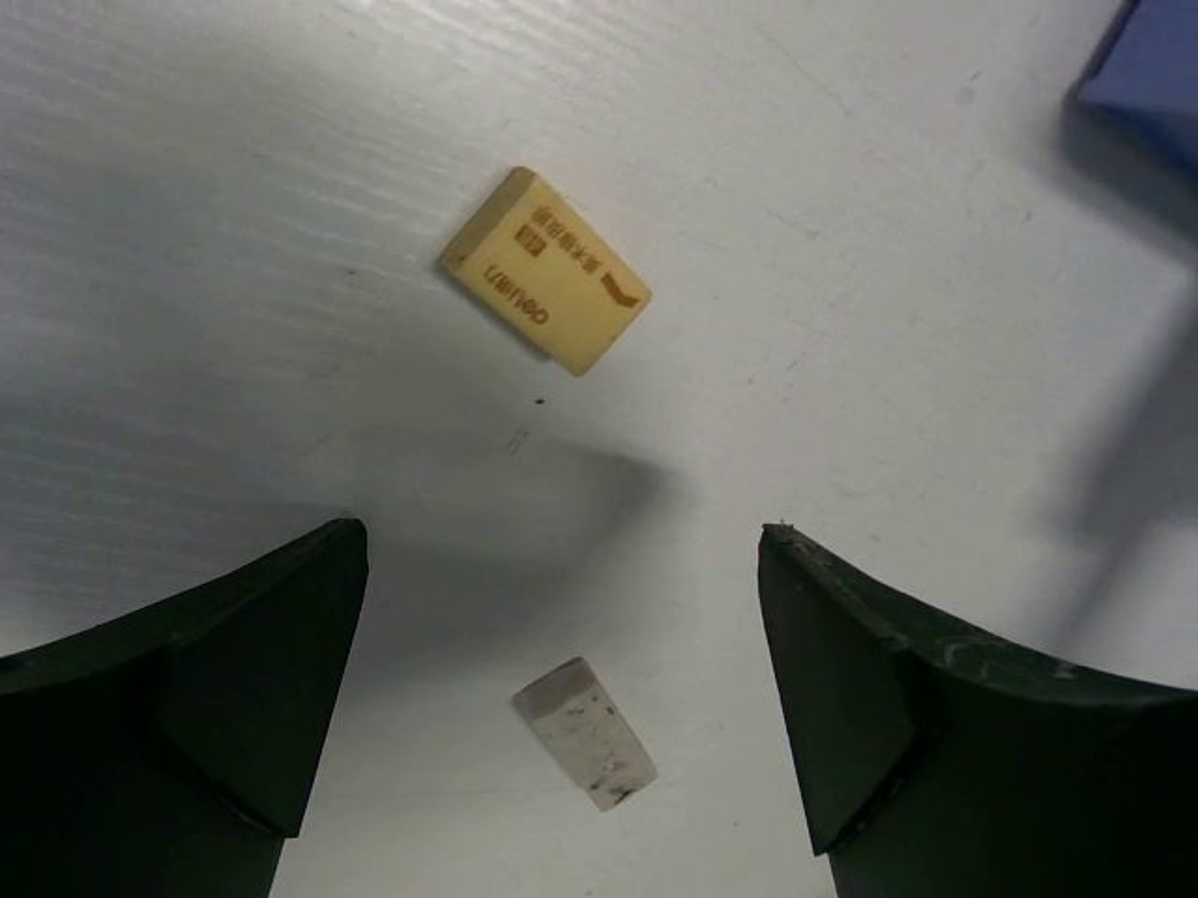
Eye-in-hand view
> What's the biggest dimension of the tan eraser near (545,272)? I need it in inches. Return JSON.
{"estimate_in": 1.3}
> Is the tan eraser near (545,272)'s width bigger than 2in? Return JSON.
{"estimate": false}
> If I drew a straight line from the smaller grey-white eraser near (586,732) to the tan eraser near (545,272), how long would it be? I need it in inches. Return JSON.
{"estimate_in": 5.0}
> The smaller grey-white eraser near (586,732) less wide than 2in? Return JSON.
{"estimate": true}
